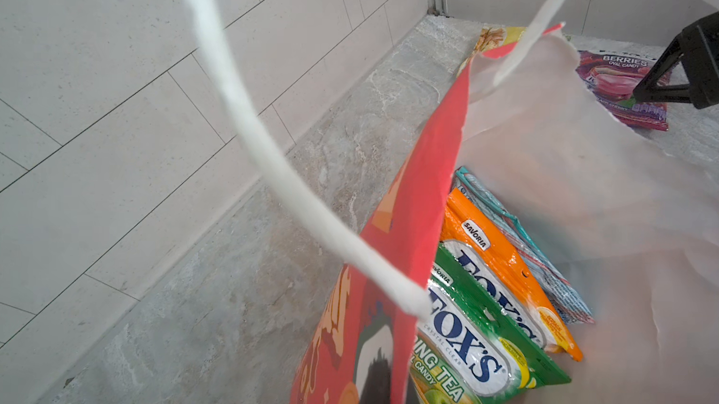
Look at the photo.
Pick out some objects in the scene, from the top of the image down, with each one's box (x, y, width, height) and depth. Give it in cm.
teal striped candy bag: [454, 166, 140, 157]; 28.1 cm
orange candy bag: [440, 189, 143, 172]; 25.9 cm

